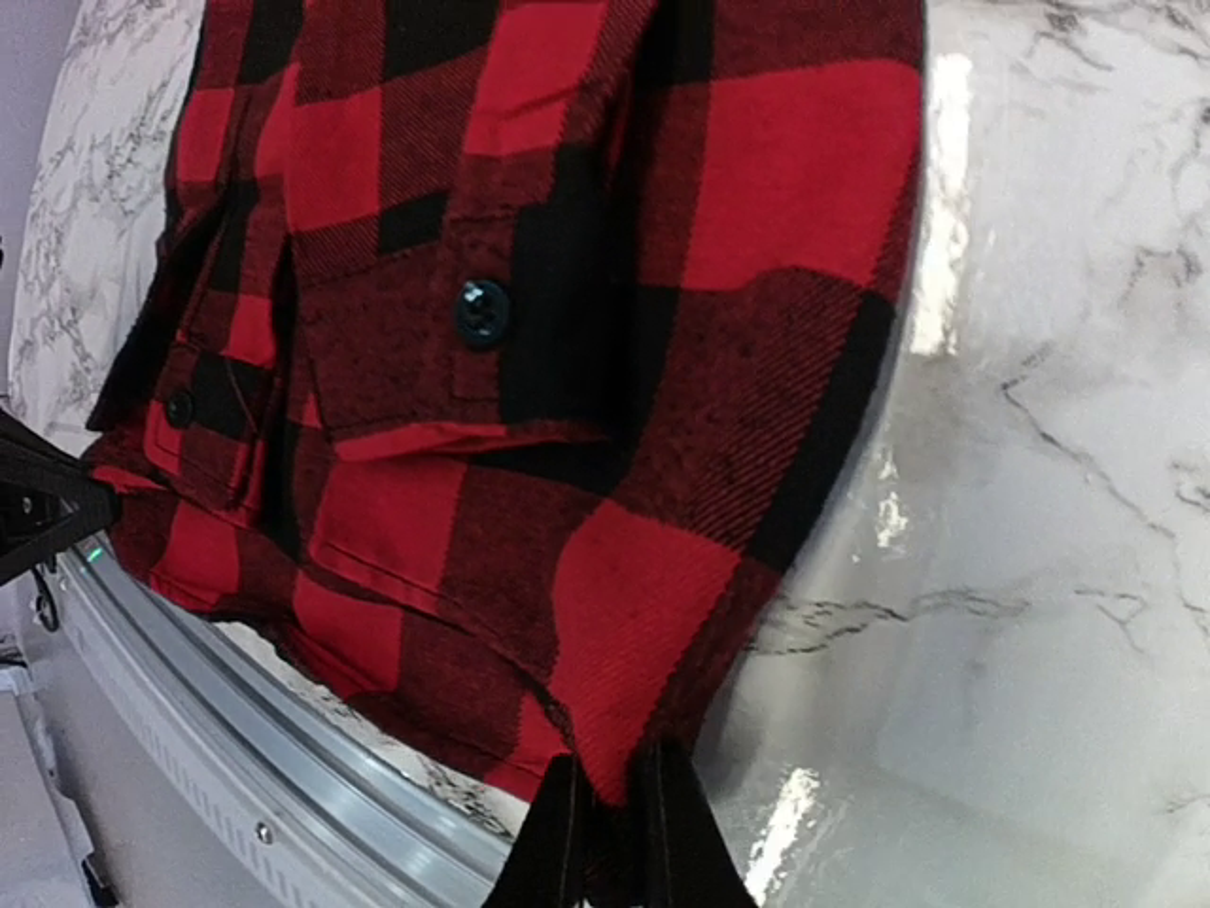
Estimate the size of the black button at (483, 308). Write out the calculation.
Real span ≈ 1.2 cm
Endpoints: (483, 280), (483, 349)
Apparent span = 349 - 280 = 69 px
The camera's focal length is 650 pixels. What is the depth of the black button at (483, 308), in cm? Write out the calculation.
Depth = focal length · real span / apparent span = 650 · 1.2 / 69 = 11.3 cm
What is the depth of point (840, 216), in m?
0.09
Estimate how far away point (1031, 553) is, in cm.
8.6
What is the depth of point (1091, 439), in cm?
8.0
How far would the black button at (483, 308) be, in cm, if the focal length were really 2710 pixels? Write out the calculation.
Depth = focal length · real span / apparent span = 2710 · 1.2 / 69 = 47.1 cm
